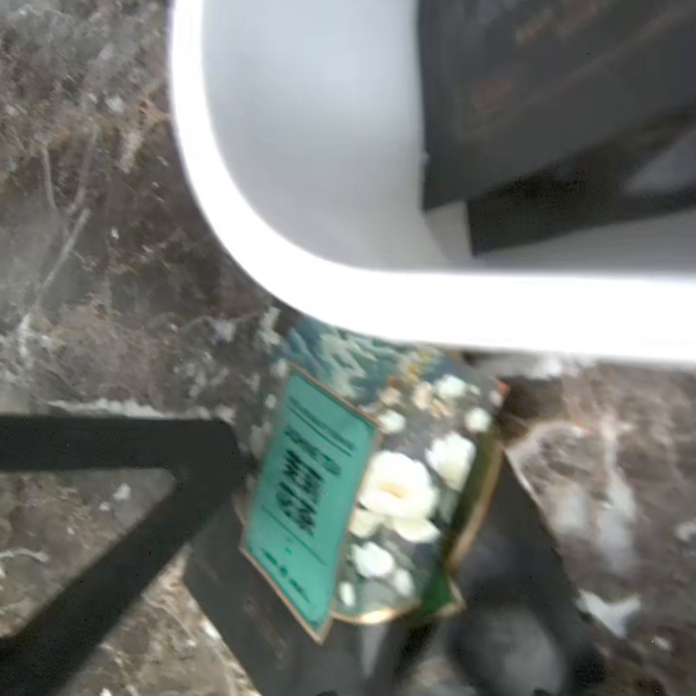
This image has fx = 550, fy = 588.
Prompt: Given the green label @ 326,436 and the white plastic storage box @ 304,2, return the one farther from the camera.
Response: green label

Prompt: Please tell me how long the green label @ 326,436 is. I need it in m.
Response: 0.045

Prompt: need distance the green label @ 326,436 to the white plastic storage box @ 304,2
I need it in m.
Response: 0.075

